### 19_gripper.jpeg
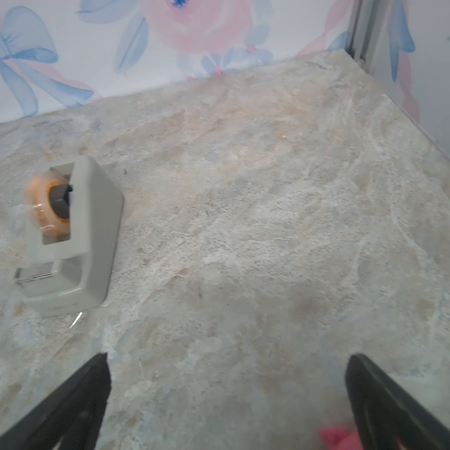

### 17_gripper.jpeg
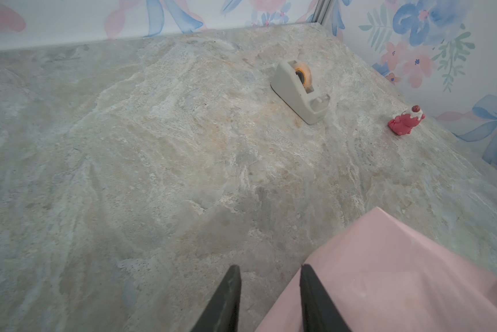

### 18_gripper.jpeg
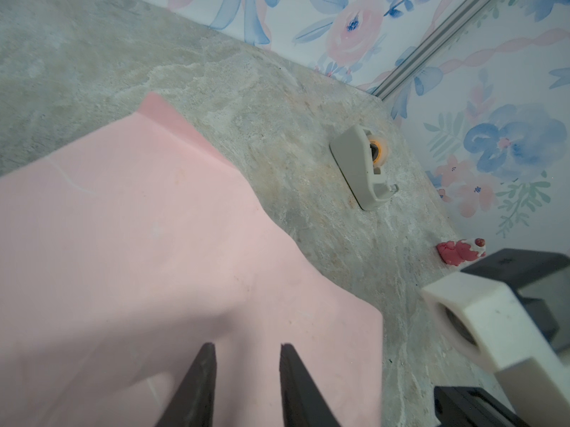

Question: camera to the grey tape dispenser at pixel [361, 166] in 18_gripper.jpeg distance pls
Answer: 35.6 cm.

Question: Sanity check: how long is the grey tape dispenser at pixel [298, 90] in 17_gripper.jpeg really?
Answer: 12.2 cm.

